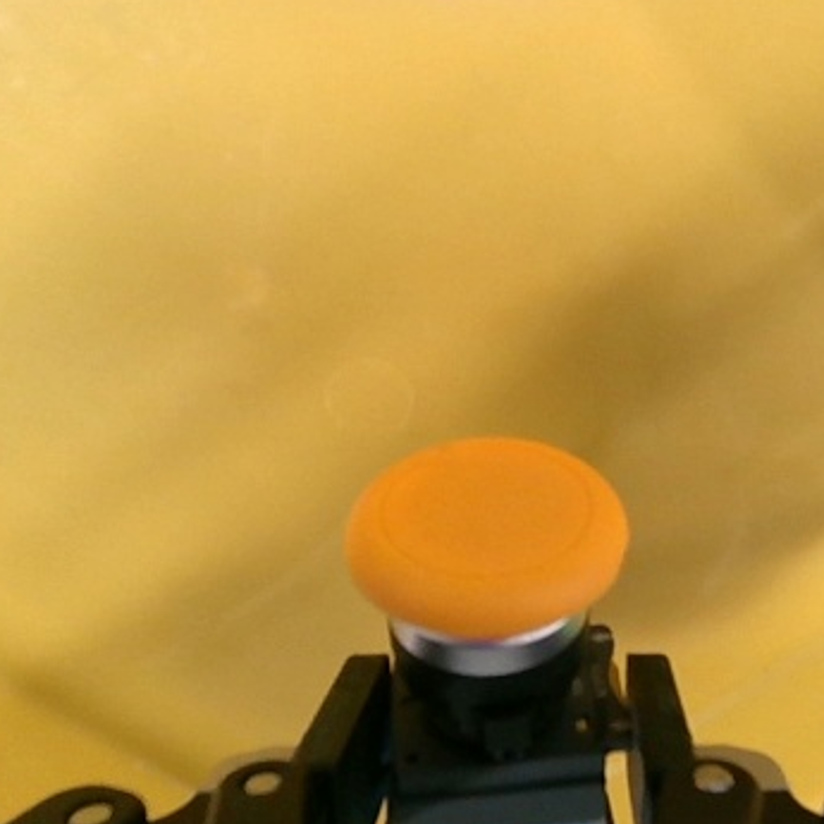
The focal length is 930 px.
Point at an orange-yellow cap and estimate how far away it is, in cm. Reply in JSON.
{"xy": [486, 538], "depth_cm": 12.9}
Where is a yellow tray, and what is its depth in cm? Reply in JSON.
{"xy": [772, 168], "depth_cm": 15.6}
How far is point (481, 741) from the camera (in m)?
0.13
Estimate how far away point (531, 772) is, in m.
0.13
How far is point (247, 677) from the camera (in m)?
0.20
